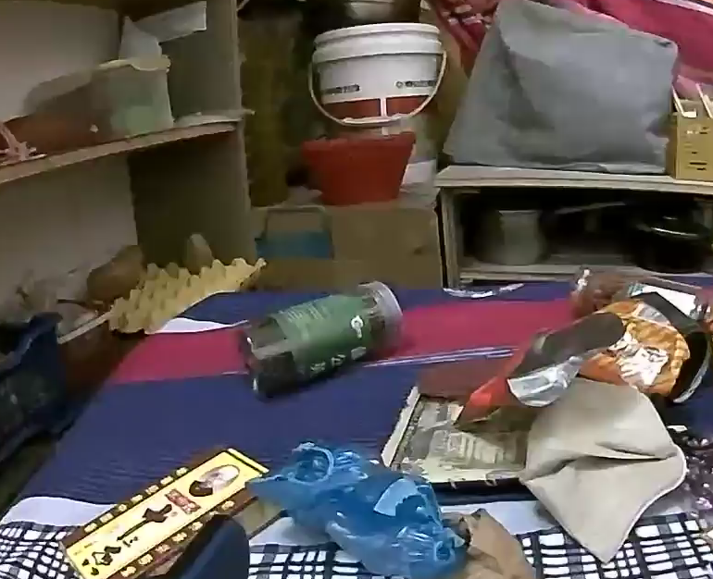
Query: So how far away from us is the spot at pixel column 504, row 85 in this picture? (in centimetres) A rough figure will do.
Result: About 114 centimetres from the camera.
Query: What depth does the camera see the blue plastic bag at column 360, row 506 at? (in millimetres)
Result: Around 215 millimetres.
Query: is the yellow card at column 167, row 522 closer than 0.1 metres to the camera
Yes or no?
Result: no
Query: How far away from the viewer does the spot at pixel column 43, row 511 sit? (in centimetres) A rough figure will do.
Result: 30 centimetres from the camera.
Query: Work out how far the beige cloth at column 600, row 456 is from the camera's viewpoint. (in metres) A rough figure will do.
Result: I'd say 0.26 metres.
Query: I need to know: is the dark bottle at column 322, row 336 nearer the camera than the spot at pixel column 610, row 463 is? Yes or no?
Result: no
